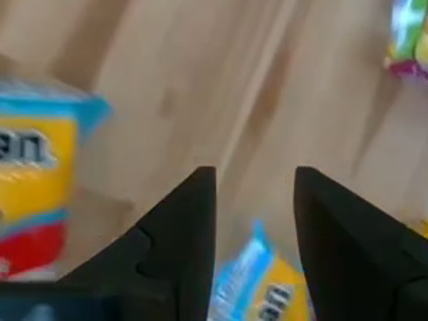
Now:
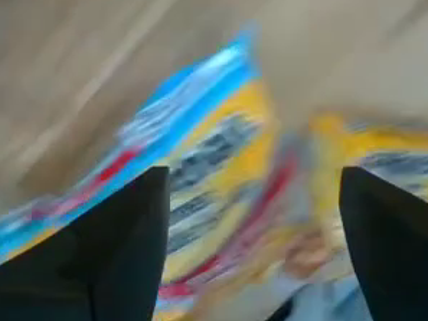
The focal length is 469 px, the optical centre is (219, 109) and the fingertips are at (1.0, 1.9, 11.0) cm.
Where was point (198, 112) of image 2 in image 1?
[247, 295]
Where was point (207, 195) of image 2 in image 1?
out of view
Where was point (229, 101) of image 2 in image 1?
[264, 279]
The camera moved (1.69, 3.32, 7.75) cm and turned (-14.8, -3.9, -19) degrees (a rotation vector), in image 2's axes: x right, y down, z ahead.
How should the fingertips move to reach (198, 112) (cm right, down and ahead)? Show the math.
Match in image 1: (247, 295)
Lens distortion: small
Without the rotation = (247, 295) rotated by (14.8, 3.9, 19) degrees = (237, 172)
Shift in y = 172 - 112 = 60 px
Pixels from centre = 172 - 109 = 63 px
Depth = (focal length · move down - pixels from centre · move ahead) / shift = (469 · 3.32 - 63 · 7.75) / 60 = (1557.08 - 488.25) / 60 = 1068.83 / 60 = 17.8 cm
Right of the camera = (x - centre x) · depth / focal length = (198 - 219) · 17.8 / 469 = -0.8 cm
Down from the camera = (y - centre y) · depth / focal length = (112 - 109) · 17.8 / 469 = 0.1 cm
From the fingertips = (right, down, depth) - fingertips = (-0.8, 0.1, 17.8) - (1.0, 1.9, 11.0) = (-1.8, -1.8, 6.8) cm
Is that point where the fingertips would close? no
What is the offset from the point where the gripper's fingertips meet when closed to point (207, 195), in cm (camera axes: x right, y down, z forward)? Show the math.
Match in image 1: out of view, so can't triangulate
Estimated depth ≈ 18.5 cm
Right of the camera = (x - centre x) · depth / focal length = (207 - 219) · 18.5 / 469 = -0.5 cm
Down from the camera = (y - centre y) · depth / focal length = (195 - 109) · 18.5 / 469 = 3.4 cm
From the fingertips = (right, down, depth) - fingertips = (-0.5, 3.4, 18.5) - (1.0, 1.9, 11.0) = (-1.5, 1.5, 7.5) cm
Is that point where the fingertips would close? no
